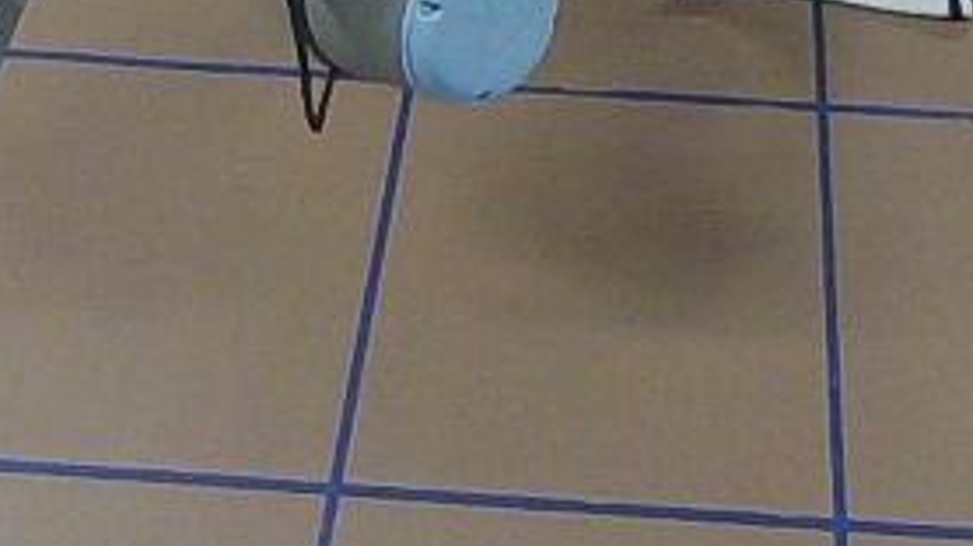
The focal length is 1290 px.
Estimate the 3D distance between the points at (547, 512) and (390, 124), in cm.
40.4
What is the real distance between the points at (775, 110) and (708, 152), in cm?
8.3
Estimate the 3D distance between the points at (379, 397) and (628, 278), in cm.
23.5
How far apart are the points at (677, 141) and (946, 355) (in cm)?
30.9
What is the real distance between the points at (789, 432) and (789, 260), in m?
0.16
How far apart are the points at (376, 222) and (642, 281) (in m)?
0.25
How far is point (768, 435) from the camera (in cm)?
105.1
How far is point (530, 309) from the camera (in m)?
1.12
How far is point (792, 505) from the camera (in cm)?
101.6
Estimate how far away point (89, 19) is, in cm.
130.0
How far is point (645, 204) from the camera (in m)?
1.18
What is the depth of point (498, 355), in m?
1.09
